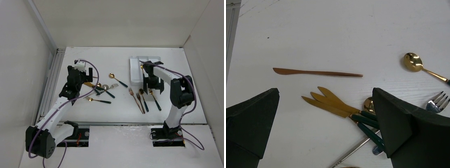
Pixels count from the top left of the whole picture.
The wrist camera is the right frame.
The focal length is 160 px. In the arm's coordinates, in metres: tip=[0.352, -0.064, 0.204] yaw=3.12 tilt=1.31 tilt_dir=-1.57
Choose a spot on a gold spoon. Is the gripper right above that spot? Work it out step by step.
Gold spoon: pixel (414, 62)
Where the gripper would land: (335, 120)
Offset right in the picture ≈ 0.171 m
Offset up in the picture ≈ 0.112 m
Picture right, in the arm's axes = (cos(yaw), sin(yaw)) = (cos(3.12), sin(3.12)) = (-1.000, 0.022)
Picture up, in the arm's axes = (-sin(yaw), cos(yaw)) = (-0.022, -1.000)
Move = offset right · picture right + offset up · picture up = 0.171 · (-1.000, 0.022) + 0.112 · (-0.022, -1.000) = (-0.173, -0.108) m
New position = tip + move = (0.352, -0.064) + (-0.173, -0.108) = (0.179, -0.172) m
Distance to move = √((-0.173)² + (-0.108)²) = 0.204 m
Lined up (within 0.02 m)? 0.204 ≥ 0.02, so no
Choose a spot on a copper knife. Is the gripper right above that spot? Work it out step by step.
Copper knife: pixel (317, 72)
Where the gripper would land: (335, 120)
Offset right in the picture ≈ -0.039 m
Offset up in the picture ≈ 0.104 m
Picture right, in the arm's axes = (cos(yaw), sin(yaw)) = (cos(3.12), sin(3.12)) = (-1.000, 0.022)
Picture up, in the arm's axes = (-sin(yaw), cos(yaw)) = (-0.022, -1.000)
Move = offset right · picture right + offset up · picture up = -0.039 · (-1.000, 0.022) + 0.104 · (-0.022, -1.000) = (0.037, -0.105) m
New position = tip + move = (0.352, -0.064) + (0.037, -0.105) = (0.389, -0.169) m
Distance to move = √(0.037² + (-0.105)²) = 0.111 m
Lined up (within 0.02 m)? 0.111 ≥ 0.02, so no
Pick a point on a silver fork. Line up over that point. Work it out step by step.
Silver fork: pixel (437, 103)
Where the gripper would land: (335, 120)
Offset right in the picture ≈ 0.202 m
Offset up in the picture ≈ 0.024 m
Picture right, in the arm's axes = (cos(yaw), sin(yaw)) = (cos(3.12), sin(3.12)) = (-1.000, 0.022)
Picture up, in the arm's axes = (-sin(yaw), cos(yaw)) = (-0.022, -1.000)
Move = offset right · picture right + offset up · picture up = 0.202 · (-1.000, 0.022) + 0.024 · (-0.022, -1.000) = (-0.203, -0.020) m
New position = tip + move = (0.352, -0.064) + (-0.203, -0.020) = (0.149, -0.084) m
Distance to move = √((-0.203)² + (-0.020)²) = 0.204 m
Lined up to begin with (within 0.02 m)? 0.204 ≥ 0.02, so no
